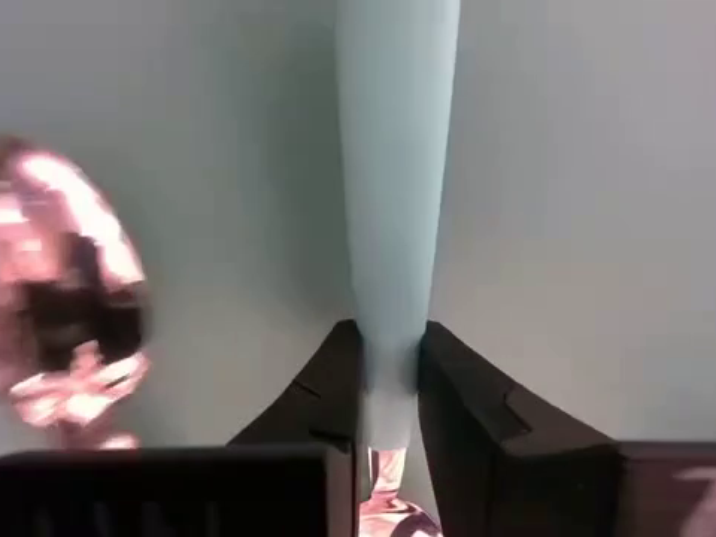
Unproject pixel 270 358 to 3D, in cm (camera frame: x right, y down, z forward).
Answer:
(-2.1, 2.2, 11.6)

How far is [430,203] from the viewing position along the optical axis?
0.083 metres

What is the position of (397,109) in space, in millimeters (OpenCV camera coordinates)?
(6, -24, 72)

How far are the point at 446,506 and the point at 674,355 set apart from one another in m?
0.092

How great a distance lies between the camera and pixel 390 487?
0.431ft

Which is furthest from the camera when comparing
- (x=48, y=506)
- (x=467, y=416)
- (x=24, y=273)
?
(x=24, y=273)

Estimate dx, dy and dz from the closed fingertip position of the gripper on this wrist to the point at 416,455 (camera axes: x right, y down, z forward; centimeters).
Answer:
(0.6, 3.3, 2.5)

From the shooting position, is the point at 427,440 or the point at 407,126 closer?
the point at 407,126

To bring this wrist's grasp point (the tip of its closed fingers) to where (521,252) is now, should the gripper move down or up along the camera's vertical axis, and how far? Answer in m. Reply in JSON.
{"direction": "up", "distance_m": 0.022}

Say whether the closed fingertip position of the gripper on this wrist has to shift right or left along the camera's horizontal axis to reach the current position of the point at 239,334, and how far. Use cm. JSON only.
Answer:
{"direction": "left", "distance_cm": 3.8}

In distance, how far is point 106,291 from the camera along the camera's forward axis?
0.098 m

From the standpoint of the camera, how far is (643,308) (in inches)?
4.98

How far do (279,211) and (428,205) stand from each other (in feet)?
0.111

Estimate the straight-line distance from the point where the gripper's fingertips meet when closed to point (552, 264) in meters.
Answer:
0.042

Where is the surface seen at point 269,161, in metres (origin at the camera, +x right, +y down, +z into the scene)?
(-0.018, -0.021, 0.097)

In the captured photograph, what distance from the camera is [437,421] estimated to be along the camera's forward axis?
86 mm

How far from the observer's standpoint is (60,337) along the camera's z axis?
0.098m

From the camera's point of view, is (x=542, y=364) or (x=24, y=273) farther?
(x=542, y=364)

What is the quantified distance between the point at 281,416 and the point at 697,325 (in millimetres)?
123

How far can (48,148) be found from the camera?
9.0 cm

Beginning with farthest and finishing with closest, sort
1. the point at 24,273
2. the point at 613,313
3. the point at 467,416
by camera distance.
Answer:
the point at 613,313 > the point at 24,273 > the point at 467,416

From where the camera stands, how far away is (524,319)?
123mm

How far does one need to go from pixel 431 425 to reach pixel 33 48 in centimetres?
9.7

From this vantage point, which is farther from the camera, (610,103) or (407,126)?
(610,103)

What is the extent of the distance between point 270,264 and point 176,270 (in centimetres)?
2.0

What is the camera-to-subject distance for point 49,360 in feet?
0.327

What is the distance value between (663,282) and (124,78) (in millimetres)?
132
